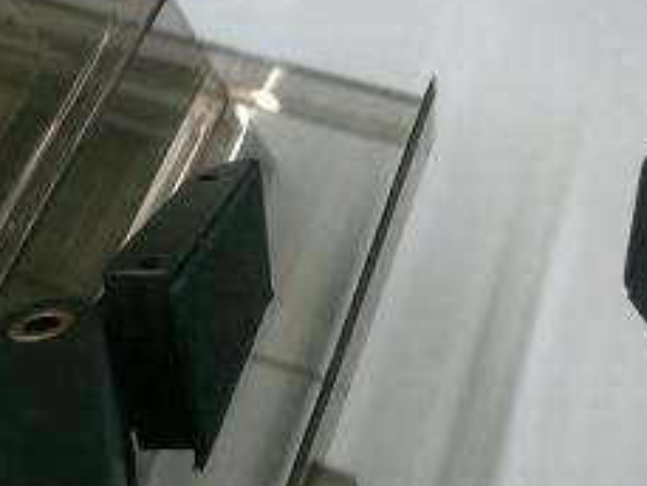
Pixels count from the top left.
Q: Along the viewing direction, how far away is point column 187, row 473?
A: 23.6 cm.
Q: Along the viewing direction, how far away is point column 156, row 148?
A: 19.6 cm.
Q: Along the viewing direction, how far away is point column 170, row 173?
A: 20.4 cm.
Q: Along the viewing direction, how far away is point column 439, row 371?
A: 22.6 cm.
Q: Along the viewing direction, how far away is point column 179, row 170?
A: 20.8 cm.
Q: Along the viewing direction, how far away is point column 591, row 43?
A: 25.7 cm.
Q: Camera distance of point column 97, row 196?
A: 17.9 cm.
